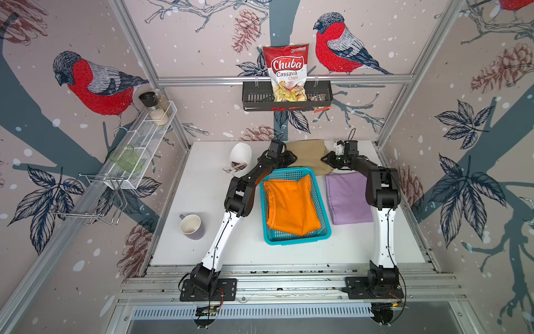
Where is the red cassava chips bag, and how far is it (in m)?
(288, 80), 0.854 m
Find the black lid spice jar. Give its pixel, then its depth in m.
(158, 117), 0.844 m
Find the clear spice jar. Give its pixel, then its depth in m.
(164, 102), 0.871 m
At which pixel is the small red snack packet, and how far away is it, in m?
(326, 108), 0.921 m
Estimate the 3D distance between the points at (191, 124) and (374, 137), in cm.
111.1
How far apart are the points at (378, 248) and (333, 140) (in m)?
0.722
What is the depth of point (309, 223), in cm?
86.1
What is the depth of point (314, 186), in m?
0.928
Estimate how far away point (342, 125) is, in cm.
122.0
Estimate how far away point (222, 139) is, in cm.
125.4
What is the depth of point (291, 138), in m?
1.259
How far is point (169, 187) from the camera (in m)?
1.104
